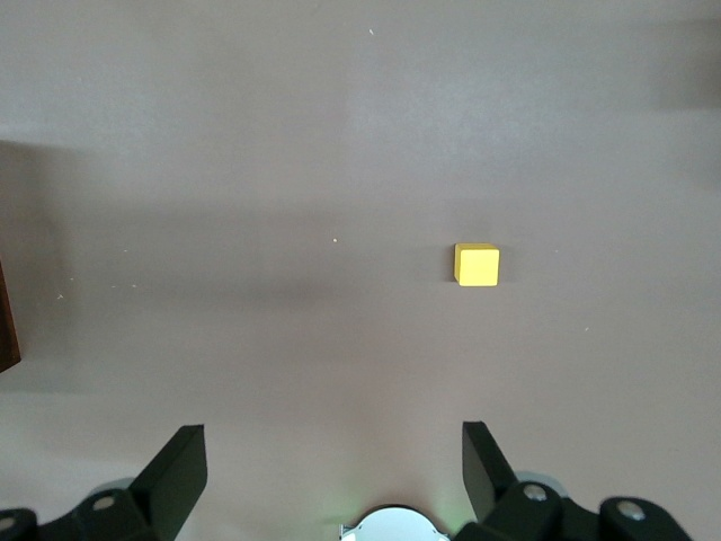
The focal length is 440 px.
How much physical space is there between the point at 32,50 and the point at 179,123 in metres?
0.211

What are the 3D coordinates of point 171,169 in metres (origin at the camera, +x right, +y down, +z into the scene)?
(-0.267, -0.143, 0.605)

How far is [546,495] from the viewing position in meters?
0.102

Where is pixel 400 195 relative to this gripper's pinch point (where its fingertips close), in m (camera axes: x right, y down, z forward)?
(0.062, -0.165, 0.433)

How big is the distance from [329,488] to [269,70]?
65.4cm

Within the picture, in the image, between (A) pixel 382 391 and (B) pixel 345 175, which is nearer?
(B) pixel 345 175

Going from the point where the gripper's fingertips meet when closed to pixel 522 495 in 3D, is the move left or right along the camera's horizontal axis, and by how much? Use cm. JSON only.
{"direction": "right", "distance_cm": 4.9}

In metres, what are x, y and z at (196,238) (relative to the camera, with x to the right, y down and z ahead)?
(-0.241, -0.049, 0.630)

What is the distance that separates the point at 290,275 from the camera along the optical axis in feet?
2.089

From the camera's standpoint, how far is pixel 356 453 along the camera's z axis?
0.712 metres

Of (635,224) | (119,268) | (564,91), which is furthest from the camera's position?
(119,268)

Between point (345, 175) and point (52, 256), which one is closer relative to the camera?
point (345, 175)

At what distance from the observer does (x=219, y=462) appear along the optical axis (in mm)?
733

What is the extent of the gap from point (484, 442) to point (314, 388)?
1.899 ft

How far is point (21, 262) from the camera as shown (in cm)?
65.7

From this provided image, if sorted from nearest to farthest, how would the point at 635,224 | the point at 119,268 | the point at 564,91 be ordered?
the point at 564,91
the point at 635,224
the point at 119,268

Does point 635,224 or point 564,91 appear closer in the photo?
point 564,91

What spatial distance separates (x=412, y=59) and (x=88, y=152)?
1.520 feet

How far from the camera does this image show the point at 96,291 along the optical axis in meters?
0.662

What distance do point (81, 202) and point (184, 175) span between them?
0.534 feet

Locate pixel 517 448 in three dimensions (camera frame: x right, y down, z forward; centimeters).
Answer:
(24.6, 28.0, 69.1)

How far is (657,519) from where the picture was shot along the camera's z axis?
93 mm

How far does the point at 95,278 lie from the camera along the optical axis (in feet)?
2.154

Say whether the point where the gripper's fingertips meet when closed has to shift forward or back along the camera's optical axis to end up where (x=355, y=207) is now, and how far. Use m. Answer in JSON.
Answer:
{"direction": "forward", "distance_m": 0.441}

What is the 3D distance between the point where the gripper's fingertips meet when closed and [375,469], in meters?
0.615

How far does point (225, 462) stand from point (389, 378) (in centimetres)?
32.1

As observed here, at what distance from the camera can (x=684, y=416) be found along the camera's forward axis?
2.161 ft
